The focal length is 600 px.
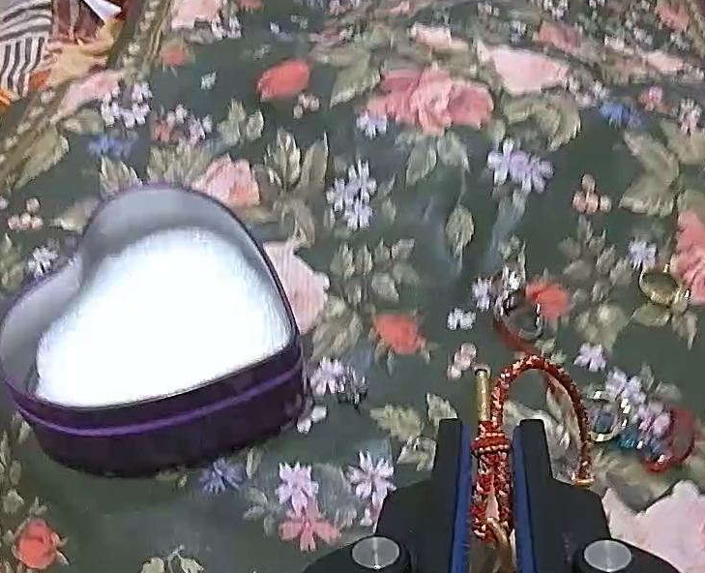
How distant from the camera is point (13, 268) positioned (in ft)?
0.755

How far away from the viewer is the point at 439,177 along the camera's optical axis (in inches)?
9.83

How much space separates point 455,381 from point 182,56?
0.840 ft

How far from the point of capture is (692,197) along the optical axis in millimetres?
251

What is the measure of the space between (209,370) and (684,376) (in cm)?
17.0

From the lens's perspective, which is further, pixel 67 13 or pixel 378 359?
pixel 67 13

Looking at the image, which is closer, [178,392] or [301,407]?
[178,392]

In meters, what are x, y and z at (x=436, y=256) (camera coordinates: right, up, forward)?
(0.034, 0.012, 0.237)

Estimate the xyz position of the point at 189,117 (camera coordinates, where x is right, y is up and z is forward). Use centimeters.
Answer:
(-8.9, 8.6, 29.7)

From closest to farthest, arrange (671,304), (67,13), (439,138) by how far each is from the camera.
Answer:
1. (671,304)
2. (439,138)
3. (67,13)

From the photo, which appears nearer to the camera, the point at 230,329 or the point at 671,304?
the point at 230,329

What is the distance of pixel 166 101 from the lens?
0.308 meters

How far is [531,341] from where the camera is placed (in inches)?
8.28

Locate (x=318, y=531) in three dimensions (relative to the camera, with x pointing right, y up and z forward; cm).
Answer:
(-1.2, -7.0, 16.2)

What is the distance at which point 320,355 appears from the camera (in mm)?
205

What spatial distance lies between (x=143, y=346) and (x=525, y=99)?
0.711ft

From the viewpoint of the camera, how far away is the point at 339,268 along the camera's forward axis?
235mm

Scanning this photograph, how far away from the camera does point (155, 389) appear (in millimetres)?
169

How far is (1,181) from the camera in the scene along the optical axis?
0.275 m

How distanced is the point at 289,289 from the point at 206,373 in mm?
60

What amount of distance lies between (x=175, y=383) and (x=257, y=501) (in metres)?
0.042

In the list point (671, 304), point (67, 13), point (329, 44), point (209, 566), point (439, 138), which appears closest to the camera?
point (209, 566)

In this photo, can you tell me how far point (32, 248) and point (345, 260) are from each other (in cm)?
14.3
